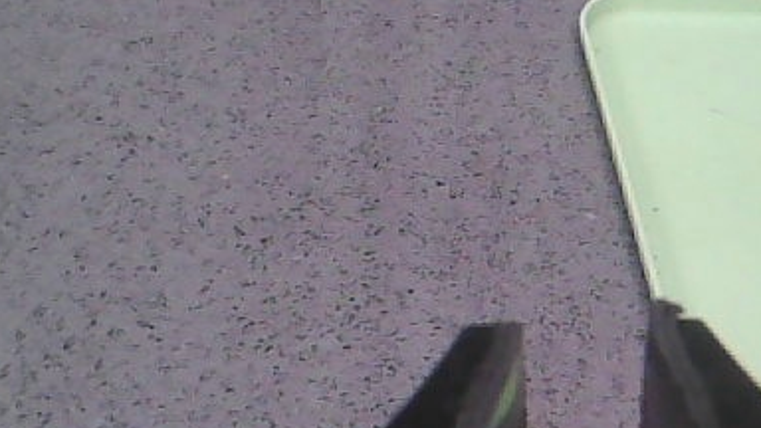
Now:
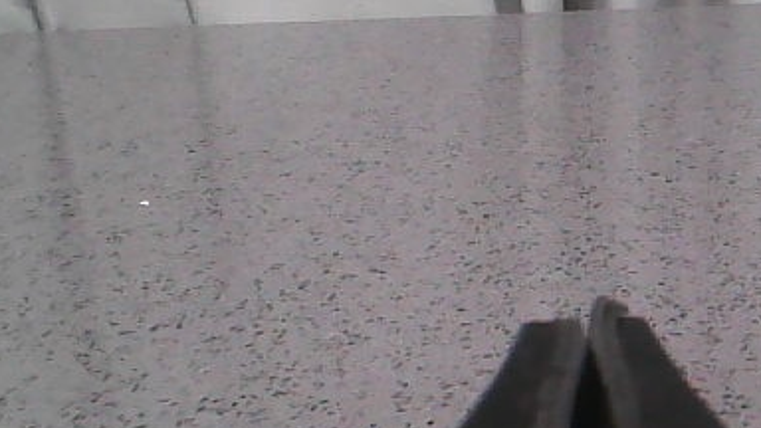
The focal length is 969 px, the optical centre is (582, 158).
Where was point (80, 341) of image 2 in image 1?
out of view
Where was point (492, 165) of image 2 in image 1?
[277, 152]
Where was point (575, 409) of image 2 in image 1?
on the gripper
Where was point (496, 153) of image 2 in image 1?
[282, 132]
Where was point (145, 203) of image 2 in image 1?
out of view
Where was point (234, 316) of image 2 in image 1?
out of view
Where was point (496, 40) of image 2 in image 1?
out of view
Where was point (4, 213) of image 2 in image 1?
out of view
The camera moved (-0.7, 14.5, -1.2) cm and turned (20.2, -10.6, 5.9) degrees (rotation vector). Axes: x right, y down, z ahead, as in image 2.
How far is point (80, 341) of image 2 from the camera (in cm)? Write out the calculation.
In image 1: out of view, so can't triangulate
Estimated depth ≈ 29.0 cm
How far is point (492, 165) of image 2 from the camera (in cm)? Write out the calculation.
In image 1: (277, 152)
Lens distortion: small
Corrected for the turn = (277, 152) rotated by (-20.2, 10.6, -5.9) degrees = (472, 525)
Shift in y = 525 − 165 = 360 px
Pixels from centre = 525 − 158 = 367 px
Depth = (focal length × move down − pixels from centre × move ahead) / shift = (969 × 14.5 − 367 × (-1.2)) / 360 = (14050.5 − (-440.4)) / 360 = 14490.9 / 360 = 40.3 cm
